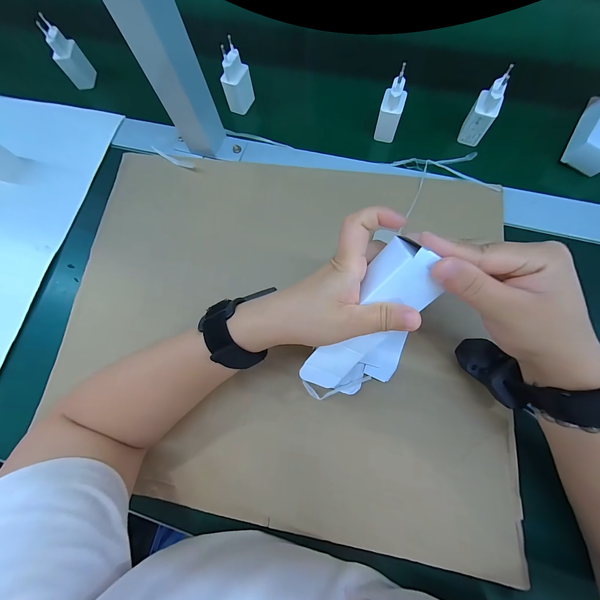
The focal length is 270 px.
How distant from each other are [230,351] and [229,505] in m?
0.169

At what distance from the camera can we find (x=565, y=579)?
226 millimetres

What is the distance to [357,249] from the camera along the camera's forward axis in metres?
0.181

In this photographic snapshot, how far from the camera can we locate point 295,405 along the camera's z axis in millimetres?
274

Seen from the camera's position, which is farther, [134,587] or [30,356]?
[30,356]

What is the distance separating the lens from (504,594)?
0.226 metres

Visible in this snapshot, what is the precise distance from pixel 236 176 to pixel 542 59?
2.179 feet

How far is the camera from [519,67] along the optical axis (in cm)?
55.8

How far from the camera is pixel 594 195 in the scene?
38.4 centimetres

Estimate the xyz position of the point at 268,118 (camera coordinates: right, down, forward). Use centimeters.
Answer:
(-8.6, -50.3, 74.0)

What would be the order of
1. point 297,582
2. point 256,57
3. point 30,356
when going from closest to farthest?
1. point 297,582
2. point 30,356
3. point 256,57

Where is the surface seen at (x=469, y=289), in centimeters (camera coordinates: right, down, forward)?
(10.4, -0.7, 16.4)

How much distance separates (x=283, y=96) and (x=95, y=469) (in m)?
0.864

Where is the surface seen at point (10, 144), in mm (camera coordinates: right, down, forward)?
(-394, -212, 363)

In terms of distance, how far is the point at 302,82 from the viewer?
2.335ft

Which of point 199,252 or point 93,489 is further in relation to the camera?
point 199,252

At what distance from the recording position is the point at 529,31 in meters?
0.518

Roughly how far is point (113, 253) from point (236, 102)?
272mm

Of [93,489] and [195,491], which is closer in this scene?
[93,489]

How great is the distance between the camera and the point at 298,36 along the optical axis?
65.3 cm

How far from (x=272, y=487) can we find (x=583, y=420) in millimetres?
246

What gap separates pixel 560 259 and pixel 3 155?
2.012 ft

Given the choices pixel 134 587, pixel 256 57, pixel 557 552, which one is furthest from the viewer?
pixel 256 57
